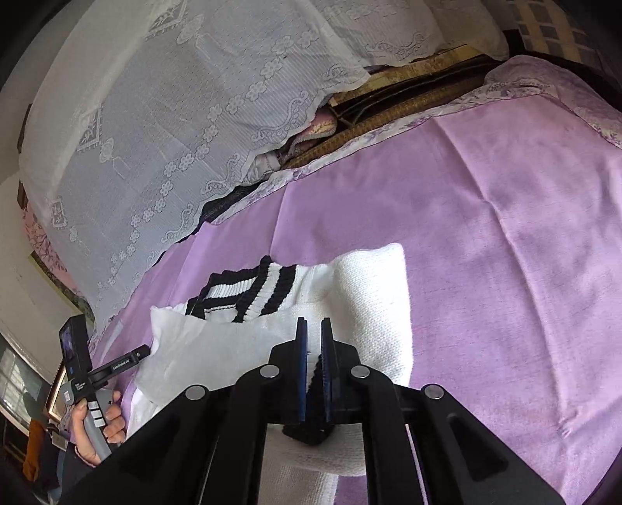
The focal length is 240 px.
Is the spot at pixel (335, 220) nearer the camera than the spot at pixel (261, 193) is?
yep
Is the spot at pixel (486, 314) nearer the camera than the spot at pixel (390, 202) is?
yep
Is the spot at pixel (463, 395) nearer the camera than the spot at pixel (324, 122) is?
yep
distance from the spot at pixel (261, 193) to the spot at pixel (347, 77), in centimetres? Digits only.
30.1
Tell me the distance between the camera and the spot at pixel (347, 77). [centimetres] Digits only.
36.6
What is the true 3D distance from the spot at pixel (486, 314) to the spot at pixel (390, 202), in centimetres? Digits only.
16.0
